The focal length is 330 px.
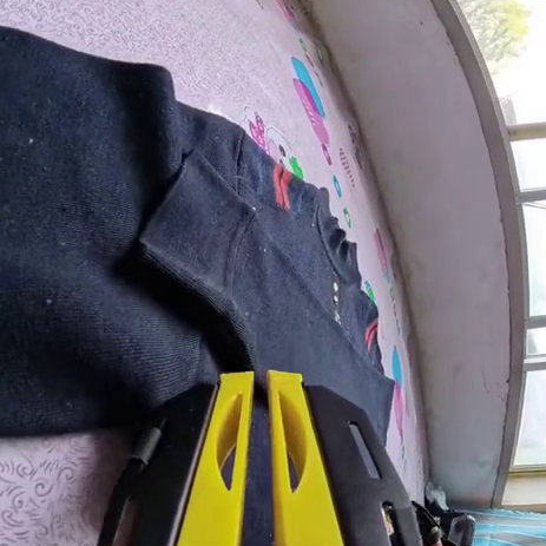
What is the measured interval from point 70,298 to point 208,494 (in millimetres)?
90

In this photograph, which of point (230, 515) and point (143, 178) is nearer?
point (230, 515)

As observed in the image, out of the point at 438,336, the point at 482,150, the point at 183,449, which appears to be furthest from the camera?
the point at 438,336

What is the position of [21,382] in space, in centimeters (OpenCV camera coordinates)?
(-8.8, 3.2, 9.1)

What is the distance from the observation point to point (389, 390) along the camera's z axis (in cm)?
58.1

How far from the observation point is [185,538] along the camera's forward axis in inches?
2.07

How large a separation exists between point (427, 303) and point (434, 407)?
52.1 cm

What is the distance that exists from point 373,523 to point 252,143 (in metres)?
0.300

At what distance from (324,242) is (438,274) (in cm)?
90.0

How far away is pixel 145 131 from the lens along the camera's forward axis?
0.582 feet

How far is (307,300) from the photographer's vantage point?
0.327m

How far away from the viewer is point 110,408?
0.388 feet

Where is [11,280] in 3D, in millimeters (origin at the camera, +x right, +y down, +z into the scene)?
(-91, -4, 96)

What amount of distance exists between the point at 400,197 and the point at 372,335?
0.714 metres

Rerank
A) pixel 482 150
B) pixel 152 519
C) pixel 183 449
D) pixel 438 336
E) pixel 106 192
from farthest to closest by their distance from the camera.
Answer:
pixel 438 336, pixel 482 150, pixel 106 192, pixel 183 449, pixel 152 519

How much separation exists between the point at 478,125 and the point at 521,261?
0.470m

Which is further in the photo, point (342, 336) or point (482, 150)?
point (482, 150)

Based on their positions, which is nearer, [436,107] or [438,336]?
[436,107]

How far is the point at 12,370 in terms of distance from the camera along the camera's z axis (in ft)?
0.293

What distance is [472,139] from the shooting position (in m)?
0.949

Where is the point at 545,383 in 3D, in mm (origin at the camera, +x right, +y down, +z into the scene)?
(1347, 420, 1251)

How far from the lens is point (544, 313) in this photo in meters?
1.187

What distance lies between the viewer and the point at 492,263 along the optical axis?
105.0 cm
